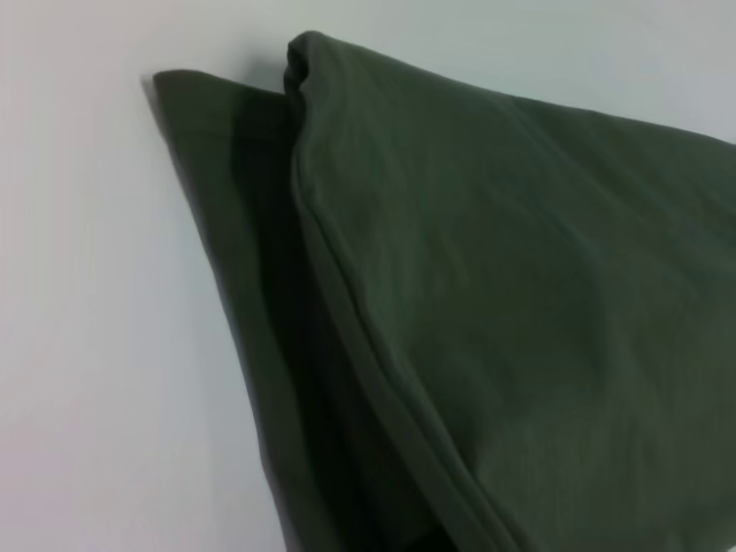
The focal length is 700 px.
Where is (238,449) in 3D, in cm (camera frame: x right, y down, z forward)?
(-3.2, 4.5, 18.7)

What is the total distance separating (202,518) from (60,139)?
10.6 cm

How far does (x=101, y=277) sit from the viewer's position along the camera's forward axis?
0.182 metres

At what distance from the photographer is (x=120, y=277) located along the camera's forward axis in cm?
18.5

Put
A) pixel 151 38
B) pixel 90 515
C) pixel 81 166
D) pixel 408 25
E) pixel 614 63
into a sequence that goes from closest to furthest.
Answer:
pixel 90 515, pixel 81 166, pixel 151 38, pixel 408 25, pixel 614 63

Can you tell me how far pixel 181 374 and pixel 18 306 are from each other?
4.2 cm

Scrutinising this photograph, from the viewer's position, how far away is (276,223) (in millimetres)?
222

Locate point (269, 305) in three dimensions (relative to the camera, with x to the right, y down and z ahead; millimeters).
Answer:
(-27, 7, 209)

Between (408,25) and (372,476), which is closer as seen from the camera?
(372,476)

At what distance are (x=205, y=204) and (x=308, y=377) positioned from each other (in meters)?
0.060

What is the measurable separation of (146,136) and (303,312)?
0.228 feet

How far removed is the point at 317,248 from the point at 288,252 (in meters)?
0.011

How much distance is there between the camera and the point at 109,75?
0.207 metres

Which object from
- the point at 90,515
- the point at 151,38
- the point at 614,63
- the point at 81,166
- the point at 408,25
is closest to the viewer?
the point at 90,515

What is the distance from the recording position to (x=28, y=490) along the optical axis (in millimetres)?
153

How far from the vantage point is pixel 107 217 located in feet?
0.620

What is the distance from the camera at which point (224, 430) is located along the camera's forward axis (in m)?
0.187

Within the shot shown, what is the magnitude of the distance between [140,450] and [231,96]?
11.8 centimetres

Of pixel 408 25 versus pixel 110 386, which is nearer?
pixel 110 386

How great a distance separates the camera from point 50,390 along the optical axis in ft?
0.537

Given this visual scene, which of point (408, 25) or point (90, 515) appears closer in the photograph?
point (90, 515)

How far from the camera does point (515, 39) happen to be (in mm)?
374

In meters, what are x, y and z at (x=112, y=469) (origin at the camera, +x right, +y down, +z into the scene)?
(-0.058, 0.044, 0.166)
